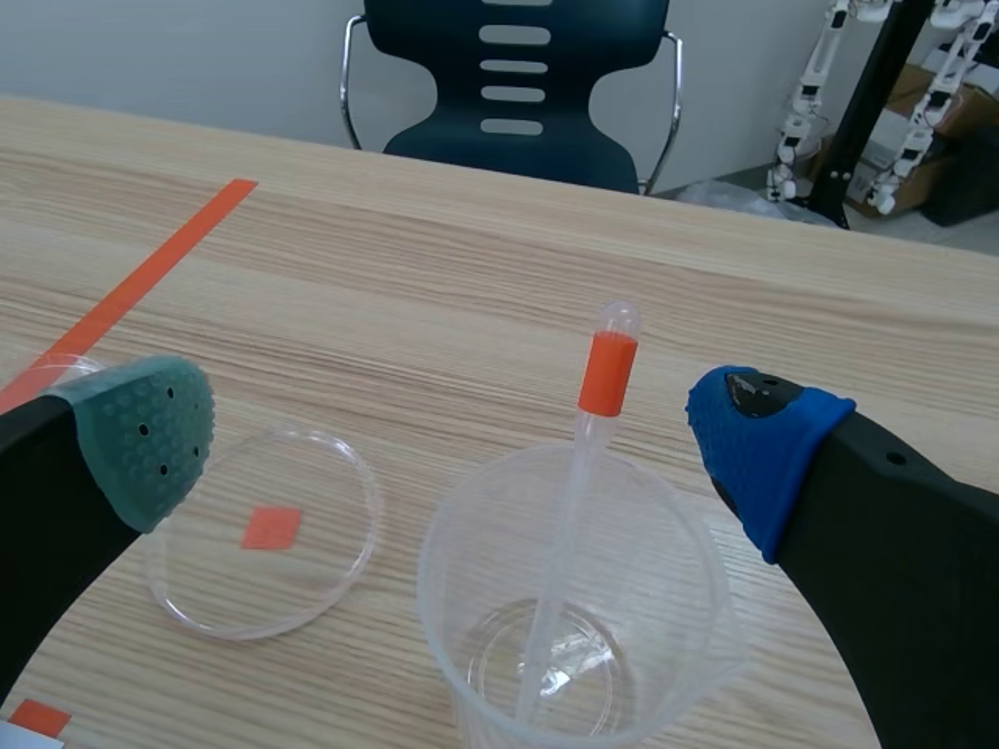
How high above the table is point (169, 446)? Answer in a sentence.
It's 155 millimeters up.
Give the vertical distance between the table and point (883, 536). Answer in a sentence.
Its height is 171 millimeters.
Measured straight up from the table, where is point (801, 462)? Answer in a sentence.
It's 166 millimeters up.
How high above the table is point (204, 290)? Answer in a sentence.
Its height is 0 millimeters.
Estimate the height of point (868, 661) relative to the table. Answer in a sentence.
Its height is 157 millimeters.
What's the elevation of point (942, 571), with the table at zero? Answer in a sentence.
It's 176 millimeters up.
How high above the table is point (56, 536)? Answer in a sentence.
It's 163 millimeters up.
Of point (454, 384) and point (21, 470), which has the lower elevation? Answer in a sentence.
It's point (454, 384).
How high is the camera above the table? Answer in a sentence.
The camera is at 239 millimeters.
